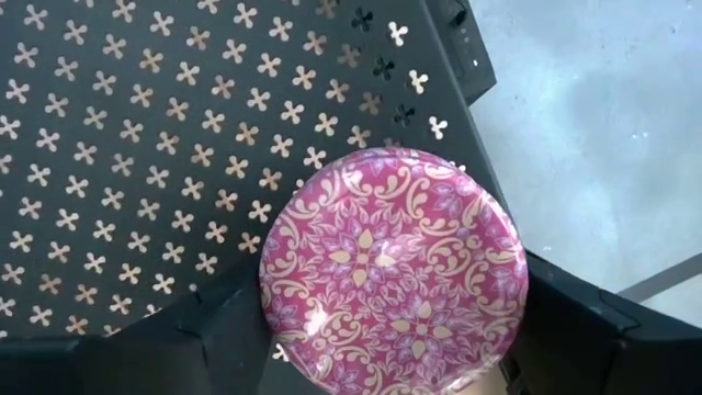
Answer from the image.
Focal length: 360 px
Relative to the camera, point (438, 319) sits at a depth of 3.2 inches.
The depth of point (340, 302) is 3.2 inches.
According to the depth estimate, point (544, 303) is 3.0 inches from the camera.
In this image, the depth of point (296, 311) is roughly 3.2 inches.
